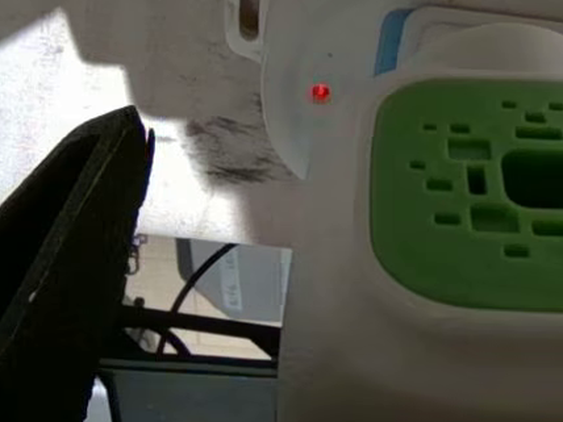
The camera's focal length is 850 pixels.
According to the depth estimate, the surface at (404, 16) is 14.3 cm from the camera.
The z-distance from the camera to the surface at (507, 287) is 7.2 cm.
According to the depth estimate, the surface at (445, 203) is 7.9 cm from the camera.
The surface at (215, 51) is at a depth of 18.5 cm.
